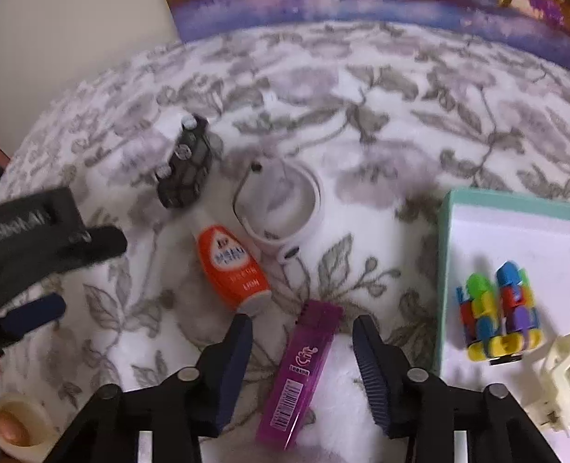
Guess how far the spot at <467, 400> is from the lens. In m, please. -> Approx. 0.059 m.
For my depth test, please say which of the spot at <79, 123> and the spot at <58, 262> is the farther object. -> The spot at <79, 123>.
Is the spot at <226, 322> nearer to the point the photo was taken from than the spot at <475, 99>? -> Yep.
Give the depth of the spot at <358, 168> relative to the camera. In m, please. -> Approx. 0.175 m.
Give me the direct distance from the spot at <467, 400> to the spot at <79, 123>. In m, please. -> Approx. 0.519 m.
